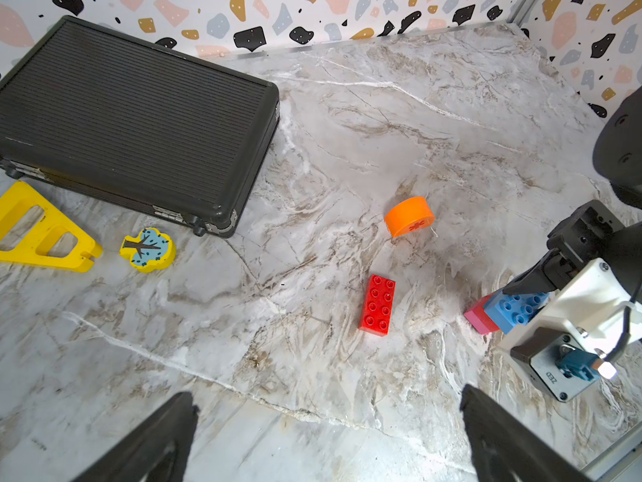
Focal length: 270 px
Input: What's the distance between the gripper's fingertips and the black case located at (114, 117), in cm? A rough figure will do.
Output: Approx. 39 cm
